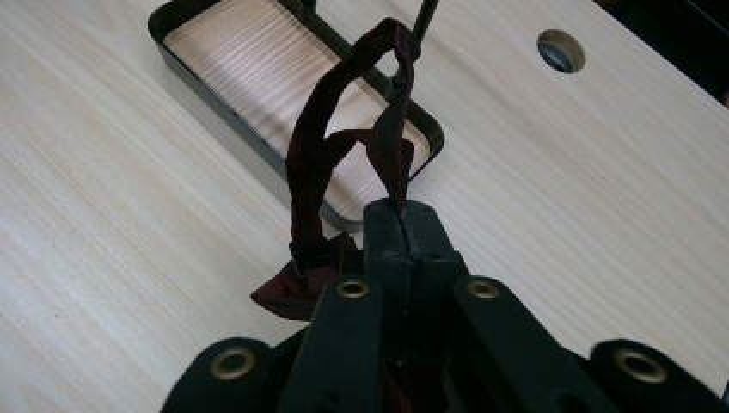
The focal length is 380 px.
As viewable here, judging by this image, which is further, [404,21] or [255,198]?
[404,21]

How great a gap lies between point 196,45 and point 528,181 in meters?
0.27

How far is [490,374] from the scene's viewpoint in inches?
2.21

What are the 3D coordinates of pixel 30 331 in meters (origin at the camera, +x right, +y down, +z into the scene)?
(-0.183, 0.069, 0.203)

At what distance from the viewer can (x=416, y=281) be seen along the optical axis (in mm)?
81

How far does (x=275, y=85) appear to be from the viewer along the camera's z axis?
0.888ft

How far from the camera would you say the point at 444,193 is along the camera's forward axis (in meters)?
0.28

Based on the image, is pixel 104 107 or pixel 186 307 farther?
pixel 104 107

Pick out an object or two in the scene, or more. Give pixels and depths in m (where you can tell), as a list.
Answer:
- bow (289, 293)
- tray (241, 61): 0.272 m

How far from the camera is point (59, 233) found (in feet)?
0.73

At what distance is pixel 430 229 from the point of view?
0.09 m

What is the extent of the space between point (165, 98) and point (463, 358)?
269mm

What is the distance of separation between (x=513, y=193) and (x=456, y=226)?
0.06 meters

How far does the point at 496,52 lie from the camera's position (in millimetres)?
331

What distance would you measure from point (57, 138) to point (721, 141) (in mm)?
544

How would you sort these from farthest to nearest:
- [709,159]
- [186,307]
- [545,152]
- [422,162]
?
[709,159]
[545,152]
[422,162]
[186,307]

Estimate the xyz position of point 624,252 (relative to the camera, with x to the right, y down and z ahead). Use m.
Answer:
(0.205, 0.036, 0.292)

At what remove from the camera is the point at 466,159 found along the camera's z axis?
290 mm
